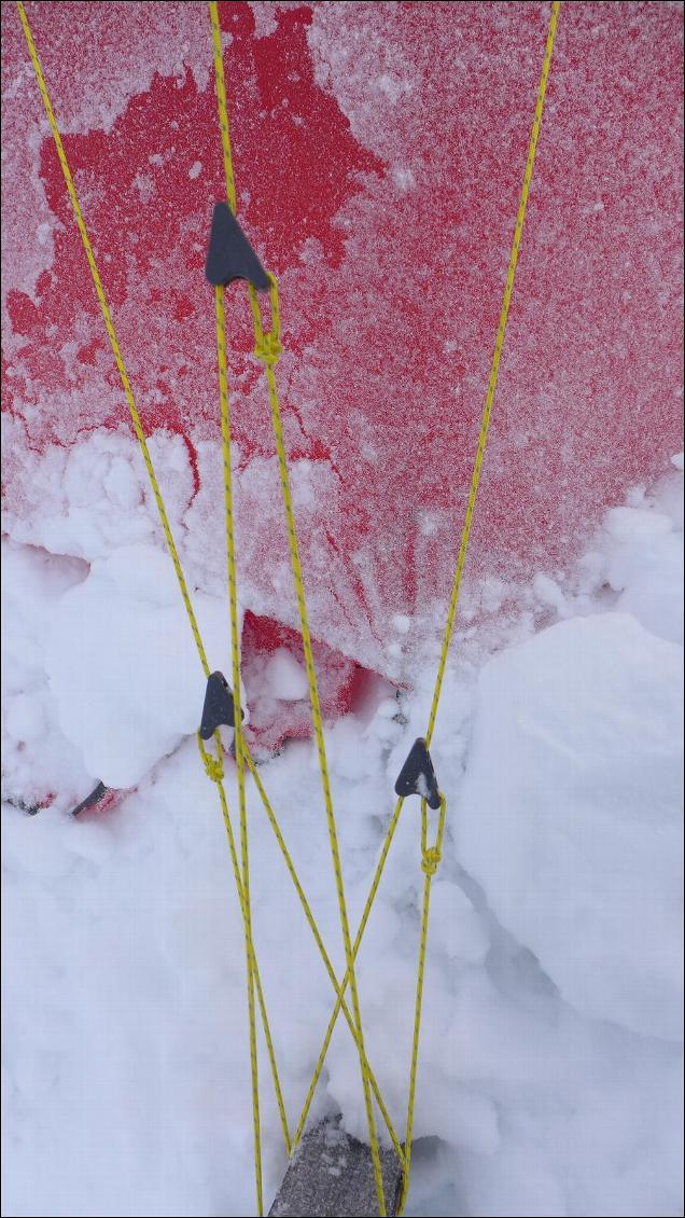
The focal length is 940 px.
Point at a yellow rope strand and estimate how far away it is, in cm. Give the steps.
Pixel: (215, 776)
Opposite edges: (215, 736), (289, 1152)
Size in pixels = sqrt((289 - 215)**2 + (1152 - 736)**2) = 423 px
Actual size ~ 23.4 cm
Depth = focal length * actual size / size in pixels = 940 * 23.4 / 423 = 52.0 cm
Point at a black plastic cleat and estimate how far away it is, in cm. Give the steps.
Pixel: (232, 253)
Opposite edges: (214, 204), (259, 291)
Size in pixels = sqrt((259 - 214)**2 + (291 - 204)**2) = 98 px
Actual size ~ 4.4 cm
Depth = focal length * actual size / size in pixels = 940 * 4.4 / 98 = 42.2 cm
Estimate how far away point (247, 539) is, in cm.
58.3
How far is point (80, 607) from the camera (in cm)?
59.8
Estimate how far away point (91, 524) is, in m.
0.602
